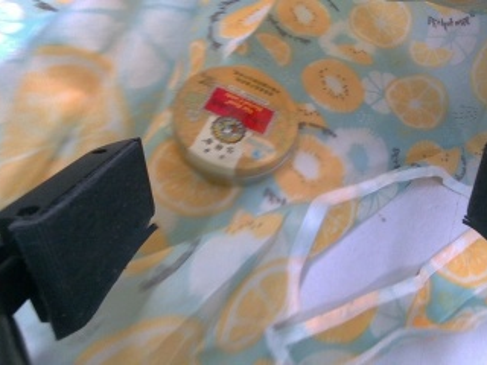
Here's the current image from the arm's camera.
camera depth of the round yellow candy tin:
19 cm
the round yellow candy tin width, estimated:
7 cm
